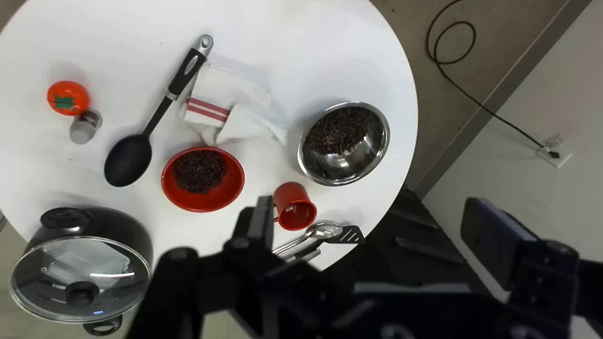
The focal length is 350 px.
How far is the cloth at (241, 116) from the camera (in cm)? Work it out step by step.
Physical size ≈ 19.6 cm
Edge pixels: (190, 96), (286, 135)
Apparent size = √((286 - 190)² + (135 - 96)²) = 104 px
Distance = focal length · physical size / apparent size = 350 · 19.6 / 104 = 66.0 cm
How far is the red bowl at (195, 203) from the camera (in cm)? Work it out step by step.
Physical size ≈ 16.4 cm
Edge pixels: (161, 179), (244, 179)
Apparent size = 244 - 161 = 83 px
Distance = focal length · physical size / apparent size = 350 · 16.4 / 83 = 69.2 cm
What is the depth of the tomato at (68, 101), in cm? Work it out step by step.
Physical size ≈ 5.7 cm
Edge pixels: (68, 81), (68, 115)
Apparent size = 115 - 81 = 34 px
Distance = focal length · physical size / apparent size = 350 · 5.7 / 34 = 58.7 cm
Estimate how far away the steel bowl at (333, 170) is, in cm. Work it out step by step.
Physical size ≈ 19.8 cm
Edge pixels: (310, 177), (378, 109)
Apparent size = √((378 - 310)² + (177 - 109)²) = 96 px
Distance = focal length · physical size / apparent size = 350 · 19.8 / 96 = 72.2 cm
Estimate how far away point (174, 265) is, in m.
0.101
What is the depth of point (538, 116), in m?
1.513
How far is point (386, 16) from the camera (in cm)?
142.3
